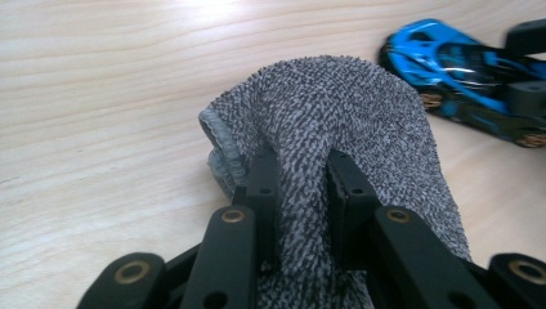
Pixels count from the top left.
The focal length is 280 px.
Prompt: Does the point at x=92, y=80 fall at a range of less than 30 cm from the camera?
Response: yep

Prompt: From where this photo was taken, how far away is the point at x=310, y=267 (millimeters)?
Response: 71 mm from the camera.

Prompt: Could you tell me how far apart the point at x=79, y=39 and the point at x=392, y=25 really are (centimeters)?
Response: approx 22.1 cm

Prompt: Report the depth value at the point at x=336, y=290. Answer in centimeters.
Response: I'd say 7.1 cm.

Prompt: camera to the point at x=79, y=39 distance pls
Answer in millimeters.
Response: Approximately 154 mm.

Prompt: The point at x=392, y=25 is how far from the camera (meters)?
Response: Roughly 0.227 m.

